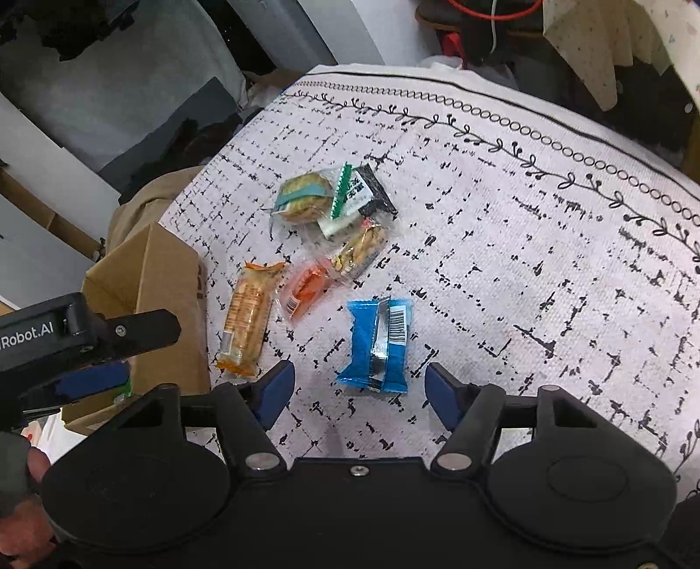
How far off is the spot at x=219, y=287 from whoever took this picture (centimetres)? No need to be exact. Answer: 34 centimetres from the camera.
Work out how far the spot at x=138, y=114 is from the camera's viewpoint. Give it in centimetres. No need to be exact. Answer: It's about 134 centimetres away.
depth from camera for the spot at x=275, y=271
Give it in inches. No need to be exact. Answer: Roughly 11 inches.
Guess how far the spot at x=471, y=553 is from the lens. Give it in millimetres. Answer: Somewhere near 34 millimetres.
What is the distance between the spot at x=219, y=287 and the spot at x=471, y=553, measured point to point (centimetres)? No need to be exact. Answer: roughly 35 centimetres
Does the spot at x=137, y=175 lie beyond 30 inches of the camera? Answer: Yes
